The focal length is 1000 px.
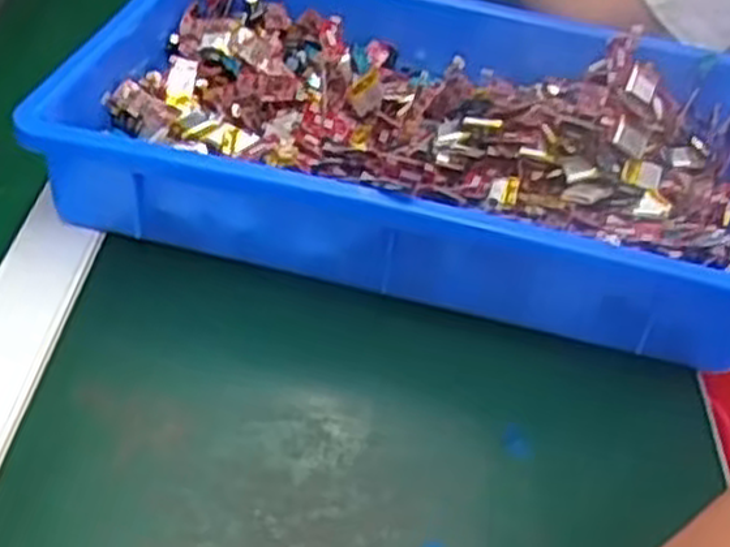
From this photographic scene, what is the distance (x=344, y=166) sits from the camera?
0.500 meters

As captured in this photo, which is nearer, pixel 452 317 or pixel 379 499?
pixel 379 499

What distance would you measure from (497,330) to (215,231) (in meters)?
0.145

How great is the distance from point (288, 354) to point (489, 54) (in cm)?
29.8

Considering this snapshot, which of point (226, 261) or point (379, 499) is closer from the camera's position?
point (379, 499)

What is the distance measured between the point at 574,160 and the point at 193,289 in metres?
0.227

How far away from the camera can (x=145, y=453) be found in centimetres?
40.1

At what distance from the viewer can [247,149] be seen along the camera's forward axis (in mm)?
511

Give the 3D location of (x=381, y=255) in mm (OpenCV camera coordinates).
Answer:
(8, -8, 470)

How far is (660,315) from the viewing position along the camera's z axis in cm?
45.6

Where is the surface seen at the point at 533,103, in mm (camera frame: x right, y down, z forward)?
(96, -97, 569)

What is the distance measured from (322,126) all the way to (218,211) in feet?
0.283

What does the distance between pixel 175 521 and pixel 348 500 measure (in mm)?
68

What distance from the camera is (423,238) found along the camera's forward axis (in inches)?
17.91

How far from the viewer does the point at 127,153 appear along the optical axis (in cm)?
45.8

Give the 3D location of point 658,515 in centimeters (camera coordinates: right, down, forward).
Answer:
(11.7, 9.7, 39.8)

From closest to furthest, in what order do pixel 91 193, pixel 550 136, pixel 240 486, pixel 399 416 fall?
pixel 240 486
pixel 399 416
pixel 91 193
pixel 550 136

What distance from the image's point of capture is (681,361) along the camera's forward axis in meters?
0.473

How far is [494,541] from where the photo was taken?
1.283 feet

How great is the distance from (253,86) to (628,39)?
22.9cm

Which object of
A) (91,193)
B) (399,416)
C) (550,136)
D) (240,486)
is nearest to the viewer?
(240,486)

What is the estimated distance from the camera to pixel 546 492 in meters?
0.413

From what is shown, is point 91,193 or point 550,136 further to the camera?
point 550,136
